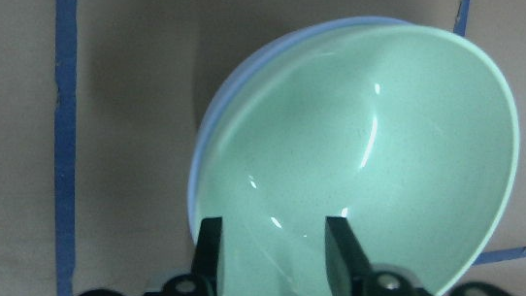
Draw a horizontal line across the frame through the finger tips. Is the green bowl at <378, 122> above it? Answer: Yes.
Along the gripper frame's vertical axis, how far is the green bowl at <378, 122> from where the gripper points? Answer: It's 0.9 inches up in the gripper's frame.
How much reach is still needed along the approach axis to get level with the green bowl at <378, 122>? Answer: Around 4.2 inches forward.
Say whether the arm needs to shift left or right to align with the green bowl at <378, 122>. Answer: Right!
